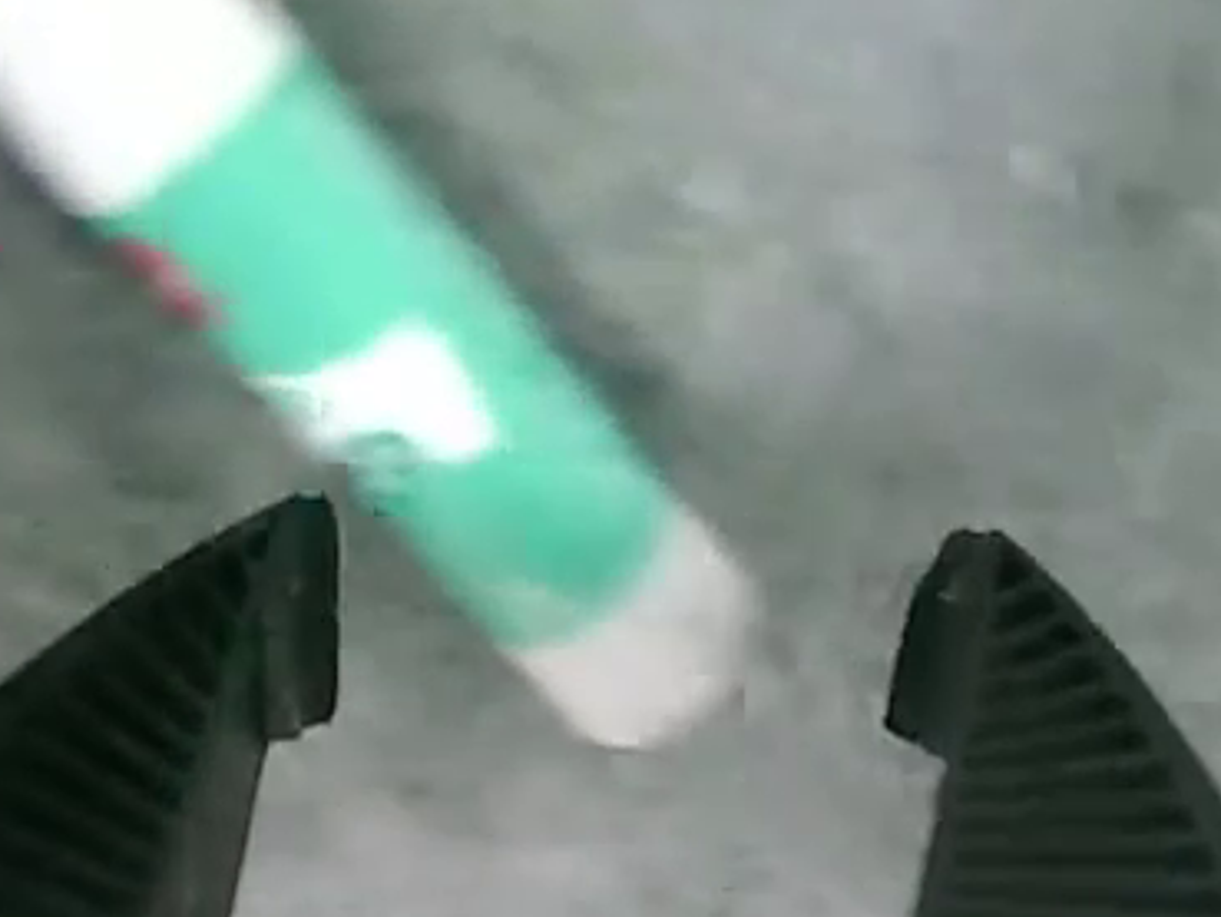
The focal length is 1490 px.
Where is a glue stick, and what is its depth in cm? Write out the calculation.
Location: (329, 289)
Opposite edges: (244, 379), (443, 209)
Apparent size = sqrt((443 - 244)^2 + (379 - 209)^2) = 262 px
True size ≈ 2.0 cm
Distance = focal length * true size / apparent size = 1490 * 2.0 / 262 = 11.4 cm
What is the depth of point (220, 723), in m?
0.102
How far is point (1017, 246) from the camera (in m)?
0.130
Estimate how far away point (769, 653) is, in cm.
14.4
